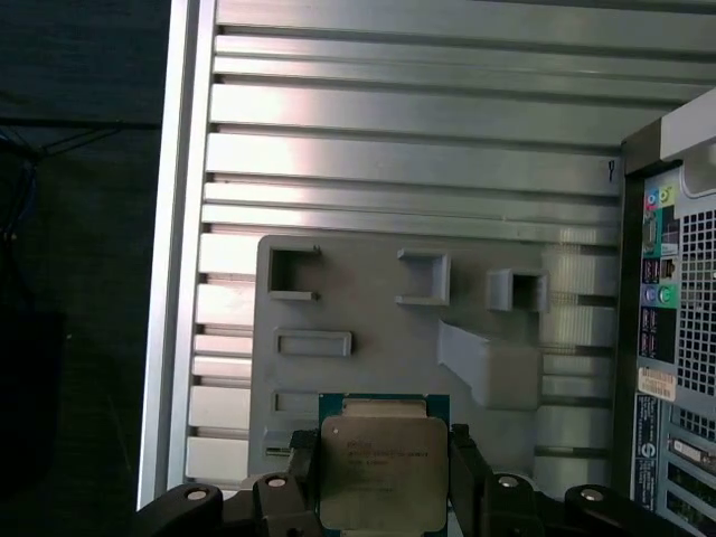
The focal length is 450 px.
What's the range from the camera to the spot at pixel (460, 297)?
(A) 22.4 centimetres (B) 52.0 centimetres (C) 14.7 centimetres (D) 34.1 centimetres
(D) 34.1 centimetres
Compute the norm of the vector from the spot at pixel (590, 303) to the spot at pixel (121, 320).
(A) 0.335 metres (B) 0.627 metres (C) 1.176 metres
(C) 1.176 metres
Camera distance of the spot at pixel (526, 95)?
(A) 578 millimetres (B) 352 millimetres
(B) 352 millimetres
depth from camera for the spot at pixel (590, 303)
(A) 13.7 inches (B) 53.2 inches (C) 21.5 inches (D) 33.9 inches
(A) 13.7 inches
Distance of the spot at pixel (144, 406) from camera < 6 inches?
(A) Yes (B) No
(B) No
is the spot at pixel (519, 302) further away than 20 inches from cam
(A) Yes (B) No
(B) No
